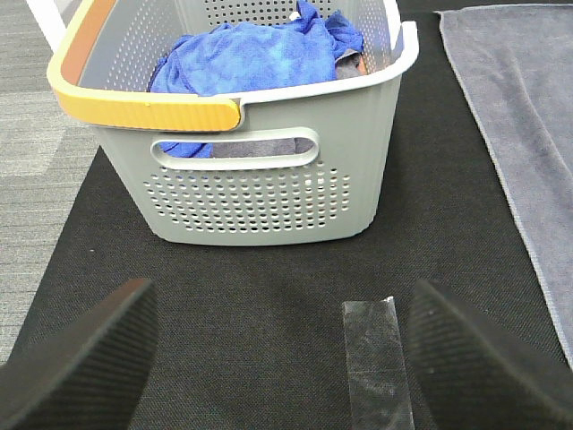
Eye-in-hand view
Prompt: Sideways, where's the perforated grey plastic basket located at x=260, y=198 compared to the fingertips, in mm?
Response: For the perforated grey plastic basket located at x=260, y=198: 16 mm left.

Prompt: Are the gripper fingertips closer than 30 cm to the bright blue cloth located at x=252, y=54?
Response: no

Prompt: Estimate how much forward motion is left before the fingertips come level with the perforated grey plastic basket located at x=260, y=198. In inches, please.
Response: About 9.4 in, forward only.

